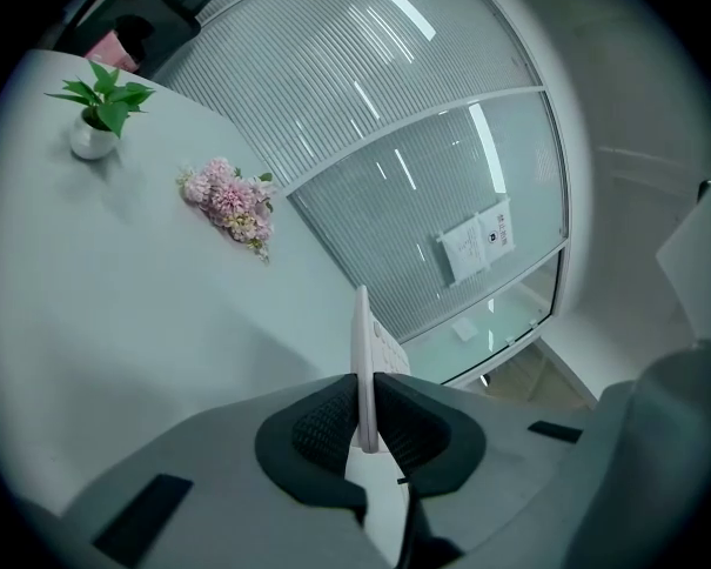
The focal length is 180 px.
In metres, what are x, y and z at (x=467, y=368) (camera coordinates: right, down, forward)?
(1.186, 0.896, 1.579)

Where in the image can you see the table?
(128, 296)

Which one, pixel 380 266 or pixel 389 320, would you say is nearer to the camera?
pixel 380 266

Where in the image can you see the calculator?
(364,341)

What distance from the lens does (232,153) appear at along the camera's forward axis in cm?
39.8

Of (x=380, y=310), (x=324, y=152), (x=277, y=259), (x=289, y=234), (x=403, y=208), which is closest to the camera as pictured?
(x=277, y=259)

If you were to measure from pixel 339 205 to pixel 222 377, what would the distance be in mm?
766

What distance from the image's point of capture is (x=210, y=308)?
182 mm

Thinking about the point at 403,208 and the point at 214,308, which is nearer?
the point at 214,308

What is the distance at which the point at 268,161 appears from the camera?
0.63 meters

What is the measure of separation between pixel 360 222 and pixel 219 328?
2.424ft

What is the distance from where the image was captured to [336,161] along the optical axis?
2.139ft

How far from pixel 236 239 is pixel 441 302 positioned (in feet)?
3.71

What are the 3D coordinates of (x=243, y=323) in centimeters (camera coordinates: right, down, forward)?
(-15.3, 5.3, 21.9)

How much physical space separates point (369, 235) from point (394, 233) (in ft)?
0.41

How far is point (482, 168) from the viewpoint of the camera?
702mm

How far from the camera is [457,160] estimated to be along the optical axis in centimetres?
68.7

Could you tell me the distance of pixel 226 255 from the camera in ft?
0.81

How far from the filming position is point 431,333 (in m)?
1.18
